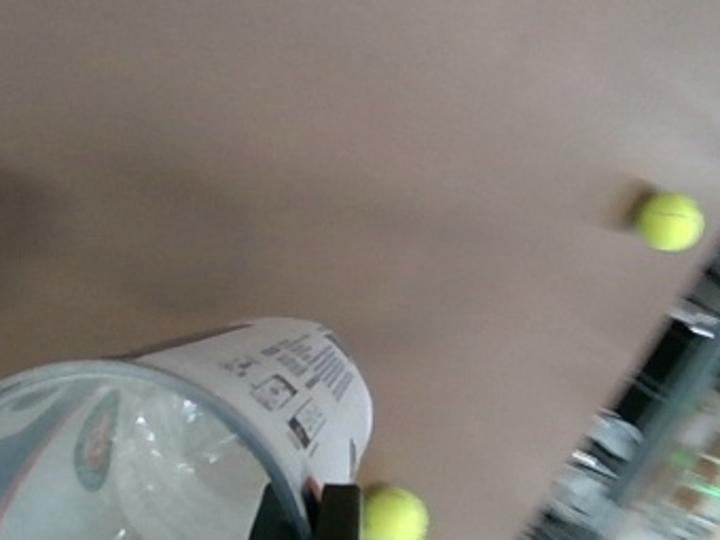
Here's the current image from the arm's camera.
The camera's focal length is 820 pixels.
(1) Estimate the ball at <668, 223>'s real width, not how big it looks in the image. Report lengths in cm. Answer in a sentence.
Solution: From the image, the width of the ball at <668, 223> is estimated at 7.4cm.
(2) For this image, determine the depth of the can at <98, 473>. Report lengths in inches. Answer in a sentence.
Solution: The depth of the can at <98, 473> is 8.1in.
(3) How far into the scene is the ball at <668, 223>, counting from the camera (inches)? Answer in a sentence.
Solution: In this image, the depth of the ball at <668, 223> is roughly 36.6in.
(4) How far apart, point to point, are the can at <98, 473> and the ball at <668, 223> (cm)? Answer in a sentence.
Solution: The direct distance between the can at <98, 473> and the ball at <668, 223> works out to 83.8cm.
